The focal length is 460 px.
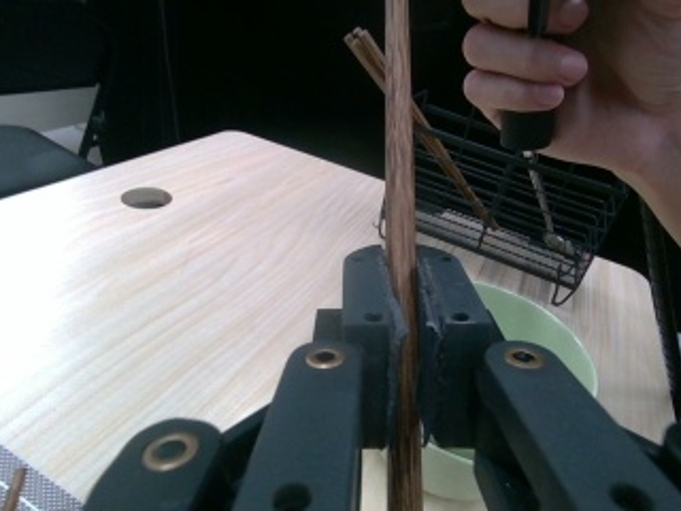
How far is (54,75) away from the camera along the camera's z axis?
90.1 centimetres

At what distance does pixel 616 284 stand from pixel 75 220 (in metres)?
0.56

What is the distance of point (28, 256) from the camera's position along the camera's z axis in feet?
1.24

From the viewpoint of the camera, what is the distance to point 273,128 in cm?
136.3

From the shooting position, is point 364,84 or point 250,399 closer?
point 250,399

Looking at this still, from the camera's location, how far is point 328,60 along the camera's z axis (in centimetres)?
115.9

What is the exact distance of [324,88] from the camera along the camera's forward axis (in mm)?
1201

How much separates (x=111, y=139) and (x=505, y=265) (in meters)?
1.05

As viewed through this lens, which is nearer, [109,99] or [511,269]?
[511,269]

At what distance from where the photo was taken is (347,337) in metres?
0.08

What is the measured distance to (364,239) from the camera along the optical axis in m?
0.49

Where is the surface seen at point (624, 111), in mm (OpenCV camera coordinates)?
(132, -67, 209)

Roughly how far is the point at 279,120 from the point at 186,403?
1.16 meters

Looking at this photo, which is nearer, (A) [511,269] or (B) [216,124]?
(A) [511,269]

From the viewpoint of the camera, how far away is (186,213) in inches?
18.67

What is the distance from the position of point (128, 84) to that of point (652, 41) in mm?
1546

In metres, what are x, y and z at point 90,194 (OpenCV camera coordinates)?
(-0.254, -0.062, 0.475)

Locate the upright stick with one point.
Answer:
[399,160]
